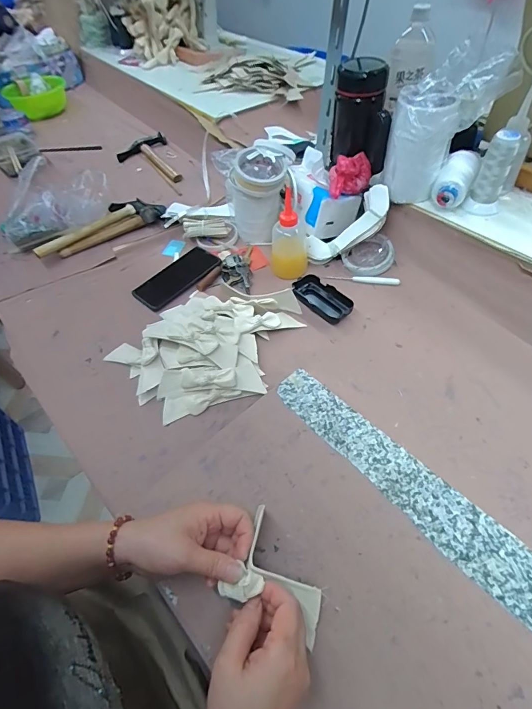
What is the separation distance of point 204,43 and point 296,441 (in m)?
1.36

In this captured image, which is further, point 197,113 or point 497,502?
point 197,113

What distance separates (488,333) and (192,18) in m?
1.38

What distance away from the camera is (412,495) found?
1.435 feet

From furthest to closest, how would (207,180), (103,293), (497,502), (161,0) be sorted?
1. (161,0)
2. (207,180)
3. (103,293)
4. (497,502)

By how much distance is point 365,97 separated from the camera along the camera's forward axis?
62.5cm

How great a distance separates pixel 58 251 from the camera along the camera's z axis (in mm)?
752

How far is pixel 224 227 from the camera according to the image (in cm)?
77.3

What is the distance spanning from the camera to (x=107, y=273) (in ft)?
2.41

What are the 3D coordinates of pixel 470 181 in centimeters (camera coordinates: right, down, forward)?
(34.3, -29.2, 64.7)

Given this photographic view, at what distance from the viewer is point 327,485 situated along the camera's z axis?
44.5 cm

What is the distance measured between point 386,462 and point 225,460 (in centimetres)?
19.4

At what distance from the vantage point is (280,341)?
2.026ft

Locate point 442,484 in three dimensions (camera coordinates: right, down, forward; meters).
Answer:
(0.202, 0.148, 0.443)

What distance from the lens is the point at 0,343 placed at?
5.326 feet

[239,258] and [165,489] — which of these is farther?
[239,258]

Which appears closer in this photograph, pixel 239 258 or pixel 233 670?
pixel 233 670

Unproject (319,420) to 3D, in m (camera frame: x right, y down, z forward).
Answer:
(0.069, 0.086, 0.501)

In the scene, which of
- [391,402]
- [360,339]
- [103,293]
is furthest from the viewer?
[103,293]

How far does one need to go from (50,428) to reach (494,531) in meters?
1.34

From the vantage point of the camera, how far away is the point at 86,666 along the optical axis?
274 mm

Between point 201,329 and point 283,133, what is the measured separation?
647 mm

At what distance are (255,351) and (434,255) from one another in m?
0.36
